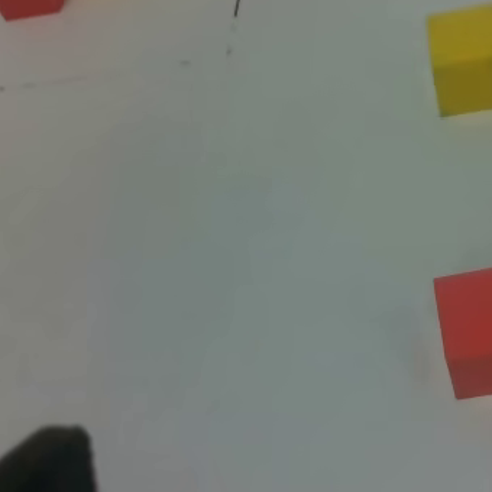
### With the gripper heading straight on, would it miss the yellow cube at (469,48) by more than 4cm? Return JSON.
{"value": true}

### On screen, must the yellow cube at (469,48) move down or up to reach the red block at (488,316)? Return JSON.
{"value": "down"}

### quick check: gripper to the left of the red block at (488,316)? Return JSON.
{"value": true}

